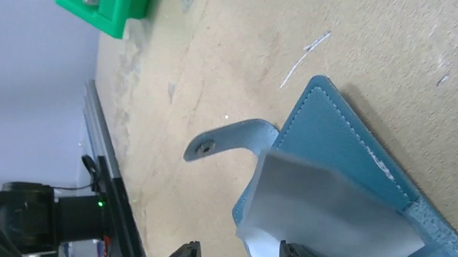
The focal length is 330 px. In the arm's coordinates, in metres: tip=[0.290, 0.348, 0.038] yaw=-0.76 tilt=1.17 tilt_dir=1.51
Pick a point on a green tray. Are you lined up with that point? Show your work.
Green tray: pixel (125, 8)
Going straight down, the gripper lands at: (285, 227)
Offset right in the image ≈ -0.189 m
Offset up in the image ≈ 0.171 m
Image right, in the arm's axes = (cos(yaw), sin(yaw)) = (cos(-0.76), sin(-0.76)) = (0.725, -0.689)
Image up, in the arm's axes = (-sin(yaw), cos(yaw)) = (0.689, 0.725)
Move = offset right · image right + offset up · image up = -0.189 · (0.725, -0.689) + 0.171 · (0.689, 0.725) = (-0.019, 0.254) m
New position = tip + move = (0.290, 0.348) + (-0.019, 0.254) = (0.271, 0.602) m
Length of the move = √((-0.019)² + 0.254²) = 0.255 m
Lined up (within 0.02 m)? 0.255 ≥ 0.02, so no
